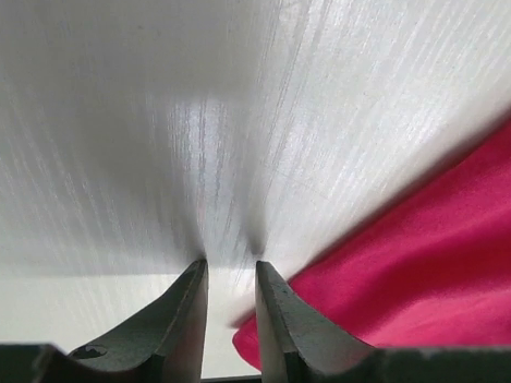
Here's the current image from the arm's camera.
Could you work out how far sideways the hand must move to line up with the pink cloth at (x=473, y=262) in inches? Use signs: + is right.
+3.0
